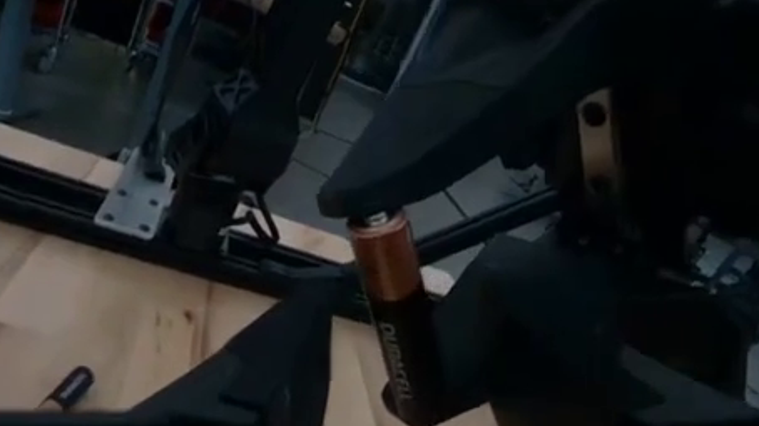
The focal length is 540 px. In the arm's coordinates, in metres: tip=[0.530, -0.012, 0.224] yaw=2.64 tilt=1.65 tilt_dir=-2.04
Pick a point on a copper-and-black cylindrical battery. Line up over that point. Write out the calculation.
Copper-and-black cylindrical battery: at (382, 236)
Spot straight below the gripper: (399, 299)
Offset right in the image ≈ -0.012 m
Offset up in the image ≈ -0.016 m (measured in the arm's xy plane; from this camera angle, the point appears above the landing spot)
Image right, in the arm's axes = (cos(yaw), sin(yaw)) = (cos(2.64), sin(2.64)) = (-0.877, 0.481)
Image up, in the arm's axes = (-sin(yaw), cos(yaw)) = (-0.481, -0.877)
Move = offset right · image right + offset up · image up = -0.012 · (-0.877, 0.481) + (-0.016) · (-0.481, -0.877) = (0.018, 0.008) m
Goal = tip + move = (0.530, -0.012) + (0.018, 0.008) = (0.548, -0.004) m
Length of the move = √(0.018² + 0.008²) = 0.01970 m
Lined up already (within 0.02 m)? 0.01970 < 0.02, so yes
